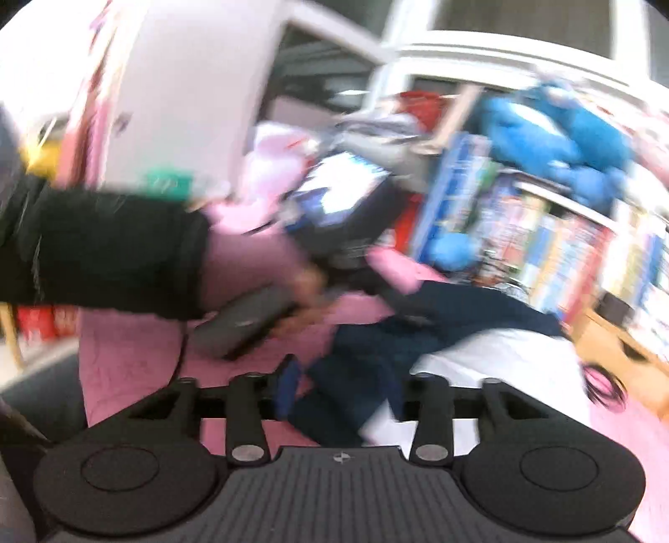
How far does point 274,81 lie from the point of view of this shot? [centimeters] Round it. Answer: 63 centimeters.
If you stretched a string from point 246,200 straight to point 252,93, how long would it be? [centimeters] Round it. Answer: 27 centimeters.
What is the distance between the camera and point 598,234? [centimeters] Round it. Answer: 39 centimeters.
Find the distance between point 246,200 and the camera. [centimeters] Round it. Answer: 73 centimeters.
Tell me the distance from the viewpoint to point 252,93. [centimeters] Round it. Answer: 61 centimeters.
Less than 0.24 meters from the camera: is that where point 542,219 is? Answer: No.
